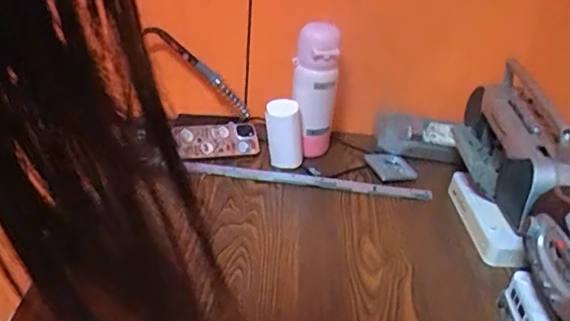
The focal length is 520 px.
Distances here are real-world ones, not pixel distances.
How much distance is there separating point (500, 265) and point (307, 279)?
25.8cm

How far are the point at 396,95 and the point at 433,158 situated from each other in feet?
1.88

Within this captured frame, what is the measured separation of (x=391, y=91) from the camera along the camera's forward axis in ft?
4.59

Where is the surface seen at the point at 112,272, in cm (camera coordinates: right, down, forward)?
(-19.9, 12.9, 60.5)

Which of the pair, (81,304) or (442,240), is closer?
(81,304)

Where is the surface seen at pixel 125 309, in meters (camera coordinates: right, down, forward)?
(-0.178, 0.166, 0.584)

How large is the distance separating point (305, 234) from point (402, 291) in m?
0.17

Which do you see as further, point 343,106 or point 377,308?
point 343,106

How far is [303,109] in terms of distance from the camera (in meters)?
0.86

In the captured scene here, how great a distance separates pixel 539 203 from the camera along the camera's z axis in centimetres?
57.6

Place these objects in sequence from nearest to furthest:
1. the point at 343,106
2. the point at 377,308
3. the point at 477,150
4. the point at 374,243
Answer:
1. the point at 377,308
2. the point at 374,243
3. the point at 477,150
4. the point at 343,106

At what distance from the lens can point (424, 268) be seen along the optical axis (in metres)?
0.77

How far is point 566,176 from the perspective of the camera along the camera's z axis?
670mm

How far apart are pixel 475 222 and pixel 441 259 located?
0.08 metres

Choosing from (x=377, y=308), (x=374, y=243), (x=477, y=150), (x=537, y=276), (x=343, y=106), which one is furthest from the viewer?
(x=343, y=106)

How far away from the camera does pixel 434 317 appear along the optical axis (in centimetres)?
67.5

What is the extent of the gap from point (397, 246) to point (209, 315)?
29.8 centimetres

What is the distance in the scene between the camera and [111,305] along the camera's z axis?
0.58 m

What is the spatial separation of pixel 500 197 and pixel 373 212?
19.3cm

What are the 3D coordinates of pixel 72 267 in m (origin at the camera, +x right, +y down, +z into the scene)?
(-0.241, 0.121, 0.595)

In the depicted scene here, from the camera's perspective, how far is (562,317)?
50.5 centimetres

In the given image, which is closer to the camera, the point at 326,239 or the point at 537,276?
the point at 537,276

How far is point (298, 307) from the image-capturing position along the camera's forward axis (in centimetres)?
65.4
